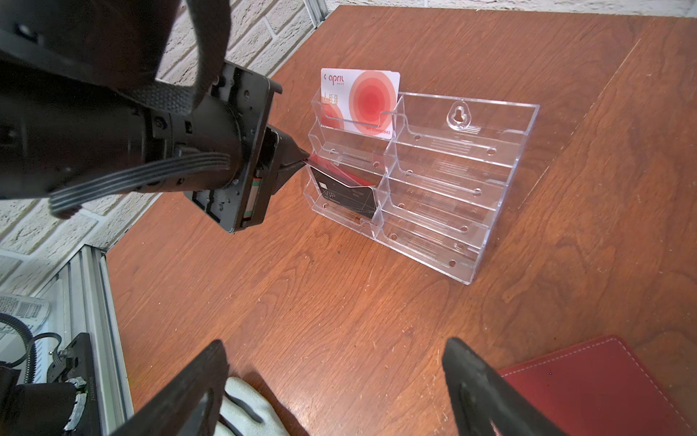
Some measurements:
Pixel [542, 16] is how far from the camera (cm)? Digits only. 32.8
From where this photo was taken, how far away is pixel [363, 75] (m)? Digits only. 0.238
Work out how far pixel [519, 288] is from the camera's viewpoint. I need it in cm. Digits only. 20.6
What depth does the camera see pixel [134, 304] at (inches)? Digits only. 15.2
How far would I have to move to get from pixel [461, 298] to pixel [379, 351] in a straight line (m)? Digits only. 0.087
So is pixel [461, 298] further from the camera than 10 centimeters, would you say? yes
